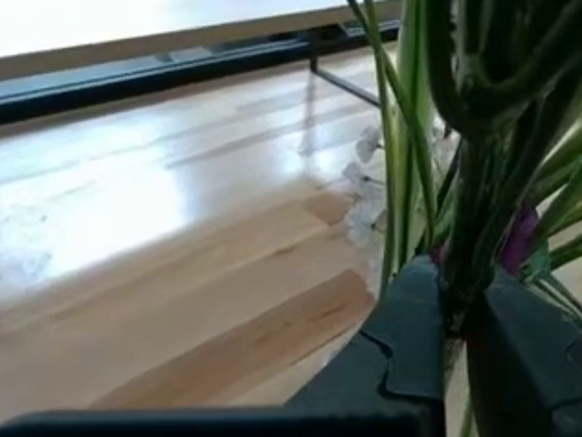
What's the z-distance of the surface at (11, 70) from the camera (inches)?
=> 12 in
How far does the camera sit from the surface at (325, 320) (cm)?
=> 37 cm
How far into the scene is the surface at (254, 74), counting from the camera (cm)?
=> 67 cm
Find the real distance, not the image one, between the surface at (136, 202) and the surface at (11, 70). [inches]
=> 7 in
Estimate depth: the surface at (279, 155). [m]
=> 0.53 m
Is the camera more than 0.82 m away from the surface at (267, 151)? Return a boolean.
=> false
